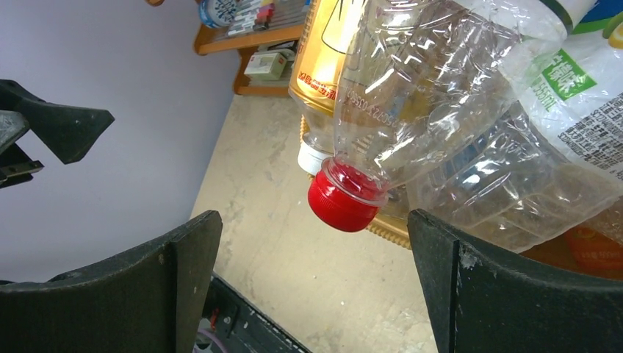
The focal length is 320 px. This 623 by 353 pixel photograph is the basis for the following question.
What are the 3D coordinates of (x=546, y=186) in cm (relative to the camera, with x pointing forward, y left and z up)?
(11.1, -8.1, -0.2)

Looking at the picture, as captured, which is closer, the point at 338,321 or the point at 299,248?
the point at 338,321

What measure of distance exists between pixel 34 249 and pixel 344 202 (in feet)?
2.905

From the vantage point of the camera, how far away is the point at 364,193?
12.9 cm

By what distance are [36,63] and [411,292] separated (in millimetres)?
845

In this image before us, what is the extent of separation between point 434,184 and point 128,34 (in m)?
0.864

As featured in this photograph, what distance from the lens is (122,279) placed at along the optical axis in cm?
7.4

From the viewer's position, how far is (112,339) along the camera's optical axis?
7.0cm

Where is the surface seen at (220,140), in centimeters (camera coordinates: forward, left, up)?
(91.1, 28.0, 11.7)

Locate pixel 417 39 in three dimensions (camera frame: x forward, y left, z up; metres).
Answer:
(0.123, -0.039, 0.055)

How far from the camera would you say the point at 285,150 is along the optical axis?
70.7 centimetres

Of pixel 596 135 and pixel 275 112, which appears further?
pixel 275 112

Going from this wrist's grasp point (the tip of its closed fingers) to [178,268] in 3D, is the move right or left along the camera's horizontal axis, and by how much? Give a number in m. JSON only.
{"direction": "left", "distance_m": 0.044}

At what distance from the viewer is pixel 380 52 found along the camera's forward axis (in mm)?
131

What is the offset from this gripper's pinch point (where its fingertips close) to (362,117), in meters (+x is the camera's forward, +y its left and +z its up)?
(-0.016, -0.020, 0.042)

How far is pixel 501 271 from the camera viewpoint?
0.248 ft

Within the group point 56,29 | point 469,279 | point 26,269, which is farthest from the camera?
point 26,269

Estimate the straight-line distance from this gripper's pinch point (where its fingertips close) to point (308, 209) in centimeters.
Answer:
46.4

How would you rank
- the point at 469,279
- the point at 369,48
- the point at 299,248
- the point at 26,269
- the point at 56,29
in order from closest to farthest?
the point at 469,279, the point at 369,48, the point at 299,248, the point at 56,29, the point at 26,269

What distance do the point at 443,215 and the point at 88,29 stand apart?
2.842 ft

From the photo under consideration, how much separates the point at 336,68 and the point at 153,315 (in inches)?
4.66

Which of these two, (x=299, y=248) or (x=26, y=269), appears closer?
(x=299, y=248)

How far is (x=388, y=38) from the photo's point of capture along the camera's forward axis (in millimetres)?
129

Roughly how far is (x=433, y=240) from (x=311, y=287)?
473 mm

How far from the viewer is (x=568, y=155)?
99mm

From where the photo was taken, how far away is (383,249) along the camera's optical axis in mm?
489

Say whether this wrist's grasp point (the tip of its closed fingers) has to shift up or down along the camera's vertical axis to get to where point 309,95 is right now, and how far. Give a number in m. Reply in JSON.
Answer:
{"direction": "up", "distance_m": 0.058}
